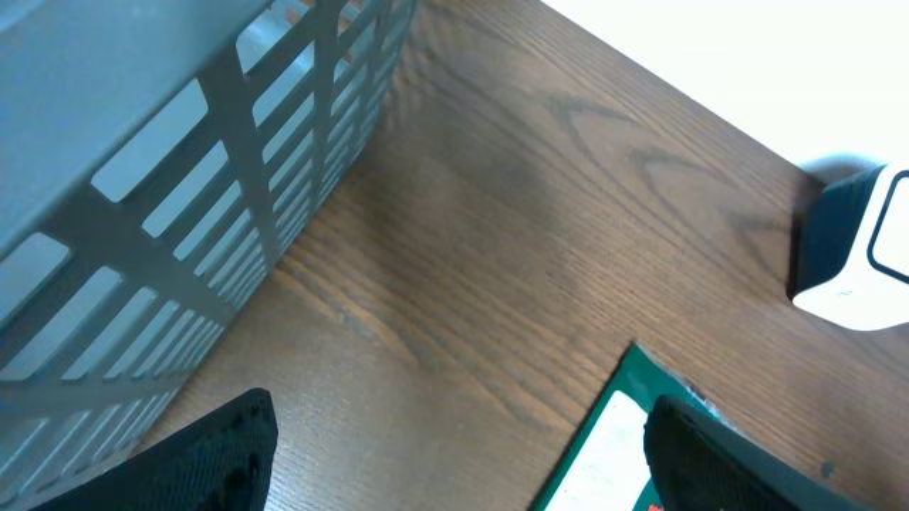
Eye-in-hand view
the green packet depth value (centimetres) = 32.2
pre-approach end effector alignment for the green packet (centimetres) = right by 10.1 and down by 20.7
